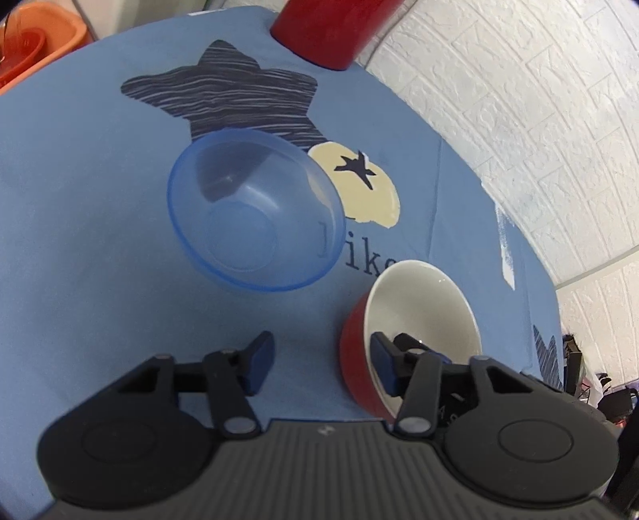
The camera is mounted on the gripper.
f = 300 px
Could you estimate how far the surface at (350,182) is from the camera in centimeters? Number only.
26.7
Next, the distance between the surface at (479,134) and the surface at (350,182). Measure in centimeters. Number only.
33.4
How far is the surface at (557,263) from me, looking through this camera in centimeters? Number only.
54.7
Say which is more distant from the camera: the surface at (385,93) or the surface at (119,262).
surface at (385,93)
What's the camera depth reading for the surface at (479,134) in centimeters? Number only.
43.9
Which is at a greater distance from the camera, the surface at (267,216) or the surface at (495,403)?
surface at (267,216)
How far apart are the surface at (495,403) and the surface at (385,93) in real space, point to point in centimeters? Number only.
47.0
